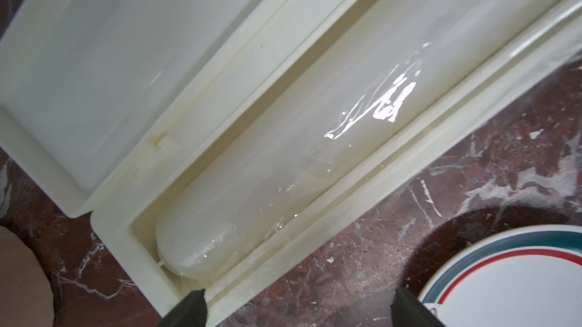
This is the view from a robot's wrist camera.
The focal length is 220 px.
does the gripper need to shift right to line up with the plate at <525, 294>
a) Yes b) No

a

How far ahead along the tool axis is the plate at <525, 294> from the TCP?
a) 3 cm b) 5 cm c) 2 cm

b

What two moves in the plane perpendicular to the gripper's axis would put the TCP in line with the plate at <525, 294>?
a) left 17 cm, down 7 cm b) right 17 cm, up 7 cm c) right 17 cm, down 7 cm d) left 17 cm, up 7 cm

c

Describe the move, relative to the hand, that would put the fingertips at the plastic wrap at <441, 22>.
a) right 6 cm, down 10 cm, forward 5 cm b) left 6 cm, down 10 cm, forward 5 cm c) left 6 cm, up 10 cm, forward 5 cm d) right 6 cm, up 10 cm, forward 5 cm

d

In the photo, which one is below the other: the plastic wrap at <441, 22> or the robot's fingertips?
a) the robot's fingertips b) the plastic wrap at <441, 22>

a

